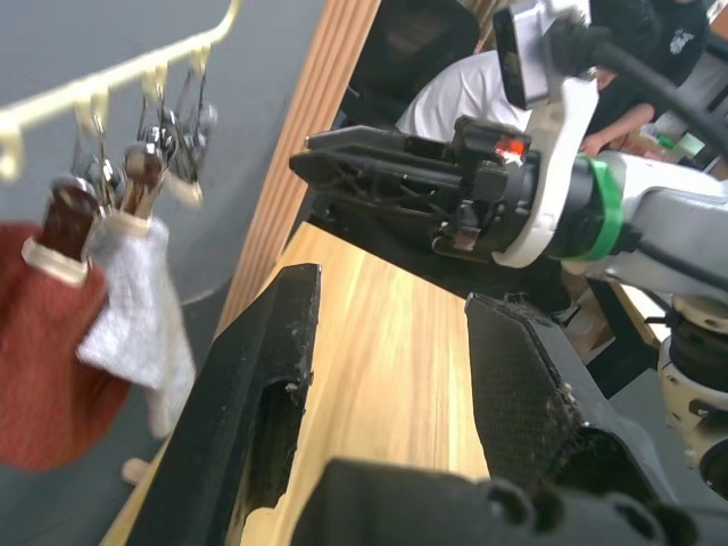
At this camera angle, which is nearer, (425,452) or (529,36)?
(529,36)

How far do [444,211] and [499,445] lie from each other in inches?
5.14

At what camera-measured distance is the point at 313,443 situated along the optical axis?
362 millimetres

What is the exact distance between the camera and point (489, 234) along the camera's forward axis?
199mm

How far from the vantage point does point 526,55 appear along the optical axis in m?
0.17

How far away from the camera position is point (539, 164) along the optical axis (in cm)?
18.9

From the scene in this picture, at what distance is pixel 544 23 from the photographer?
16.6cm

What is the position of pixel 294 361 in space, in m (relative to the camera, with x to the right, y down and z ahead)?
(-0.009, 0.013, 0.066)

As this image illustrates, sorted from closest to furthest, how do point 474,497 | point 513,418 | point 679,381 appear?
1. point 474,497
2. point 513,418
3. point 679,381

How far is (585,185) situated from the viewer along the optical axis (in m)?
0.20

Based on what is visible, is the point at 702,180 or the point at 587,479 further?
the point at 702,180

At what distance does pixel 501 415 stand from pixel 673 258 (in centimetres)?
17.2

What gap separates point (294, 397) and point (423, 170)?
5.64 inches

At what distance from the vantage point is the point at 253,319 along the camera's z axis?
74 mm

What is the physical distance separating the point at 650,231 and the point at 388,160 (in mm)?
124

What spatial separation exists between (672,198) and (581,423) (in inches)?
7.06

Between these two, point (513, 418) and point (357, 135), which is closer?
point (513, 418)

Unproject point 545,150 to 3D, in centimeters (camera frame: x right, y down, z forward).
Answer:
(8.0, -5.3, 18.6)

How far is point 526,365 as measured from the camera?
7.5 cm

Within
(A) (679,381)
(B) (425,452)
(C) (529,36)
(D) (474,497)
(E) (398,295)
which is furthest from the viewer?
(E) (398,295)

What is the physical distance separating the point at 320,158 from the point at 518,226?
91 mm

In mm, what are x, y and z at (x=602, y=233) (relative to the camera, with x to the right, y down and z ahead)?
(109, -19, 196)

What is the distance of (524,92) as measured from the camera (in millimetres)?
179
